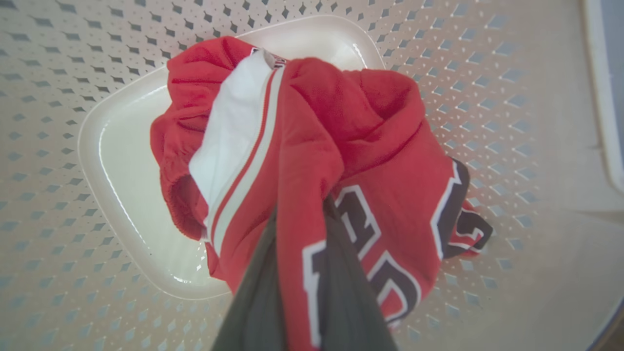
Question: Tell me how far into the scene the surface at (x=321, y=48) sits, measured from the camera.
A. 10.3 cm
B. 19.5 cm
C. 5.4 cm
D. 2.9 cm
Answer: B

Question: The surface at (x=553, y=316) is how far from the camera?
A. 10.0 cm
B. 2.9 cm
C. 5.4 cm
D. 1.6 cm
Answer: A

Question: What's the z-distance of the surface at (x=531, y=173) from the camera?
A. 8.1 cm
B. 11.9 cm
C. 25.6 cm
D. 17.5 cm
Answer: B

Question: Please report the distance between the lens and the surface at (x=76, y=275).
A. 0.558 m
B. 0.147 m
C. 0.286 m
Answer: B

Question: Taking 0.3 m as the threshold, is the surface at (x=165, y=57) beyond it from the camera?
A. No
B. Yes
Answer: A

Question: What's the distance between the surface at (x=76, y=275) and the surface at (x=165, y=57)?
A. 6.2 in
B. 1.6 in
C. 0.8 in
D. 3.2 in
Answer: A

